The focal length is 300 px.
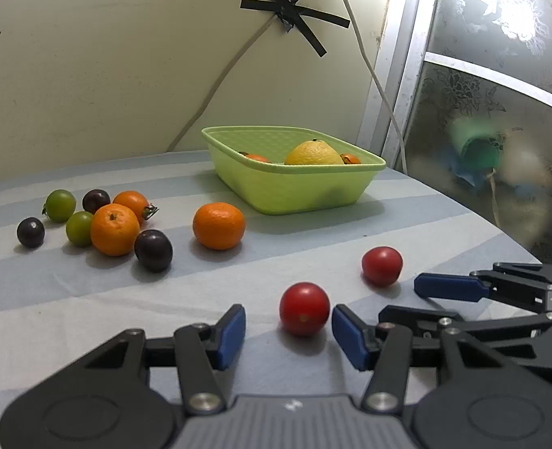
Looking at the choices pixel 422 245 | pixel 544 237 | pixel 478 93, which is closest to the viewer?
pixel 422 245

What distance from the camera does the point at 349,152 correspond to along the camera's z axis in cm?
36.7

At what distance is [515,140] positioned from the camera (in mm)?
407

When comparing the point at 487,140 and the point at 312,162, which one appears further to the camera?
the point at 487,140

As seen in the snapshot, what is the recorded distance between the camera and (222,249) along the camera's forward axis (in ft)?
0.706

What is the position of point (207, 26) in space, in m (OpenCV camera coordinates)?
(-0.108, -0.301, 0.380)

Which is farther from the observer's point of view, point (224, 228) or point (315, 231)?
point (315, 231)

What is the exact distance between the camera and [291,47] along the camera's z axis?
1.536 ft

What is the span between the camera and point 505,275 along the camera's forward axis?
15.8 cm

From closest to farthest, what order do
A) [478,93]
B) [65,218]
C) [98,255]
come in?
[98,255]
[65,218]
[478,93]

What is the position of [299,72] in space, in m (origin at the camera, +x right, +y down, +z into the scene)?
(0.040, -0.280, 0.506)

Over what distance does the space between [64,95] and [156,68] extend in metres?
0.143

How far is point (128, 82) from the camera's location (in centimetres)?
36.3

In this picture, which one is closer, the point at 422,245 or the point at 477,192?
the point at 422,245

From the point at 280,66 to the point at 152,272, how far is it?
435 millimetres

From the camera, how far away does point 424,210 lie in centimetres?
35.0

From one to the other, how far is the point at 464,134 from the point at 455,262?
1.281 feet

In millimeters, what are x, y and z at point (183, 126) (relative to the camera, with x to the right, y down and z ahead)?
(-148, -157, 448)

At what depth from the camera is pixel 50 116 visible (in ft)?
1.036

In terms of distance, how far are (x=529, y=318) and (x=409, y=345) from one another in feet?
0.298

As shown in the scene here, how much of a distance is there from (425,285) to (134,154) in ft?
1.407

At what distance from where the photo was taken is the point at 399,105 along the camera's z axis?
0.596 m

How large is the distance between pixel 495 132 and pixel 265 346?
563 mm
